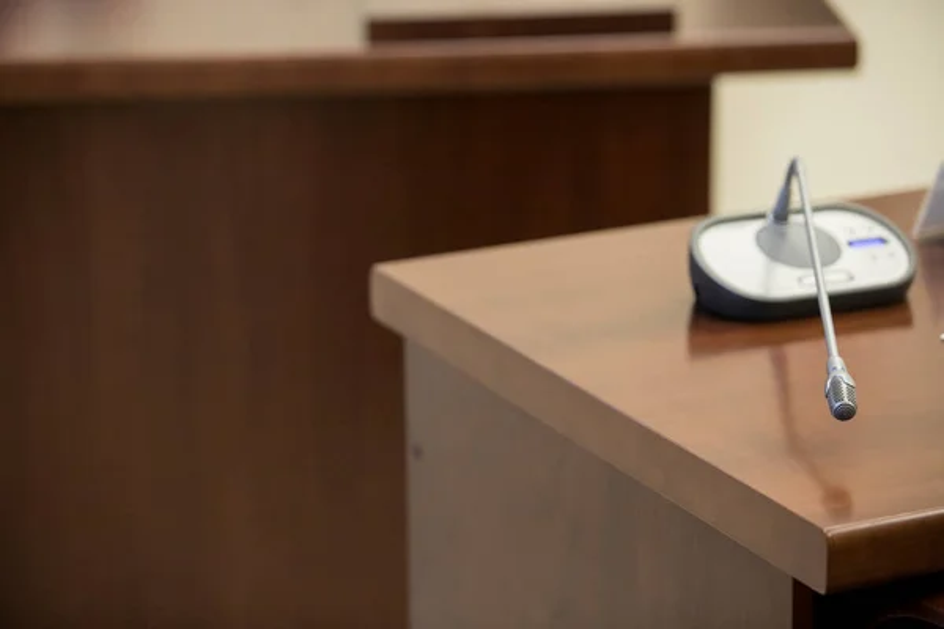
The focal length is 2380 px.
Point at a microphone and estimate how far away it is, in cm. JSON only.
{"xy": [834, 362], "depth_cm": 187.2}
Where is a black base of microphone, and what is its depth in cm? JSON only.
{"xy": [785, 307], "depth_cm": 207.8}
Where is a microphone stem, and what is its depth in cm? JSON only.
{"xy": [817, 261], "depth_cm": 207.3}
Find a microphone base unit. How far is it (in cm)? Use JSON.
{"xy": [787, 266], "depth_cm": 211.8}
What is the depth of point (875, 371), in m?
1.958
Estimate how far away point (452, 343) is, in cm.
214.6
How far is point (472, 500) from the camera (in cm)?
228.6
